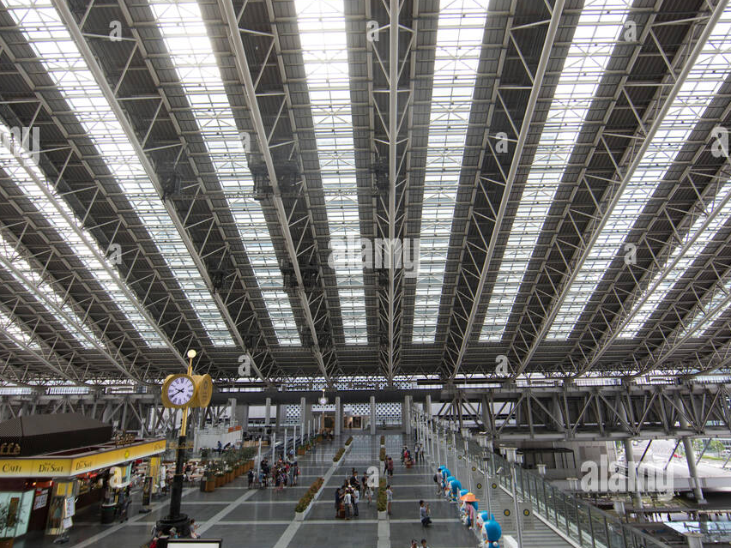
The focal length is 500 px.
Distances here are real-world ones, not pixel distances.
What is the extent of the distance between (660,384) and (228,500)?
4391 cm

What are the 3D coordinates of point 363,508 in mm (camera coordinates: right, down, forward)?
(-85, 11289, 23470)

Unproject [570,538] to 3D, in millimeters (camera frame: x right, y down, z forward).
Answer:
(6848, 8876, 16145)

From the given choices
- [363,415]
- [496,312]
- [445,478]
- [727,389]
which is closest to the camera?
[445,478]

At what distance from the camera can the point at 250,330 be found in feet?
144

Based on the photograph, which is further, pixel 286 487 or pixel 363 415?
pixel 363 415

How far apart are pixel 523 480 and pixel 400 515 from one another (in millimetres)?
5797

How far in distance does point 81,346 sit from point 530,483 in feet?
138

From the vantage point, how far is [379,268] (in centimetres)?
3119

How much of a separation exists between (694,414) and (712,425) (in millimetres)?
2754

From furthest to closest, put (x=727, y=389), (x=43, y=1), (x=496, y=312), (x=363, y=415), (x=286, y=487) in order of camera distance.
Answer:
1. (x=363, y=415)
2. (x=727, y=389)
3. (x=496, y=312)
4. (x=286, y=487)
5. (x=43, y=1)

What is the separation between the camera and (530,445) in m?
53.6

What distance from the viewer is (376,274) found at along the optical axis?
1251 inches

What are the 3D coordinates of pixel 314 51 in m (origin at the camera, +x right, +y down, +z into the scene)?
(-2.01, -8.80, 20.27)

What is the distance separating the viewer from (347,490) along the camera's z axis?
74.2ft

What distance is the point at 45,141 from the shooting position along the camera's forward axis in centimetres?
2481

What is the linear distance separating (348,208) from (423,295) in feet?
39.6

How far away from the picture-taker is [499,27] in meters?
19.1

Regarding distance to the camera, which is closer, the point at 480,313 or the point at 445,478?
the point at 445,478

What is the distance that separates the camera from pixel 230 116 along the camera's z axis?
2331cm

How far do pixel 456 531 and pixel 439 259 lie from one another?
59.9 feet

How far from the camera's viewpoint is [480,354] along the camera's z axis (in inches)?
1861

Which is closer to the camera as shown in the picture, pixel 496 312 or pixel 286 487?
pixel 286 487
